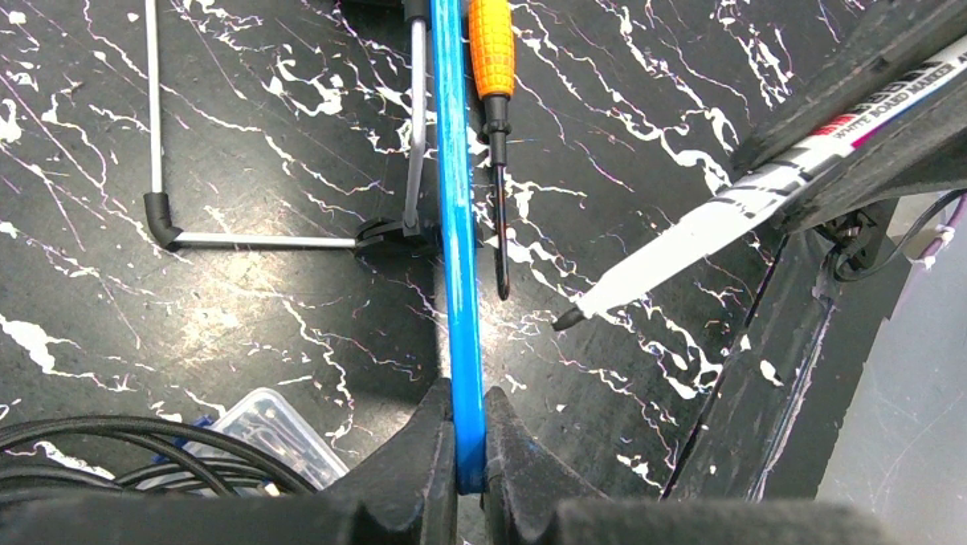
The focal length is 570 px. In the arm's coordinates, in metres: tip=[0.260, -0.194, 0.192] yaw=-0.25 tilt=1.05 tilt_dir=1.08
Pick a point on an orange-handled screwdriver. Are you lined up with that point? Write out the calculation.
Orange-handled screwdriver: at (496, 52)
Where the gripper would land if lowered straight down: (346, 392)
Error right in the picture ≈ 0.076 m
Error up in the picture ≈ 0.201 m
Picture right, in the arm's axes = (cos(yaw), sin(yaw)) = (cos(-0.25), sin(-0.25)) = (0.969, -0.247)
Picture up, in the arm's axes = (-sin(yaw), cos(yaw)) = (0.247, 0.969)
Move = error right × picture right + error up × picture up = 0.076 × (0.969, -0.247) + 0.201 × (0.247, 0.969) = (0.123, 0.176) m
Goal = tip + move = (0.260, -0.194) + (0.123, 0.176) = (0.383, -0.018) m
Distance to move = √(0.123² + 0.176²) = 0.215 m
Lined up (within 0.02 m)? 0.215 ≥ 0.02, so no
